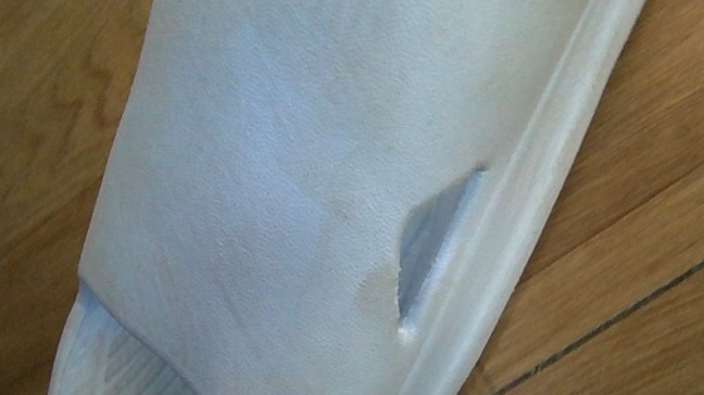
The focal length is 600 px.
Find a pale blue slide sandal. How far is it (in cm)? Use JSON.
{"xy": [322, 216], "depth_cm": 9.3}
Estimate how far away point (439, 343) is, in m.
0.108
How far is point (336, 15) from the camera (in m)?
0.089
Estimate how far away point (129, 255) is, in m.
0.101
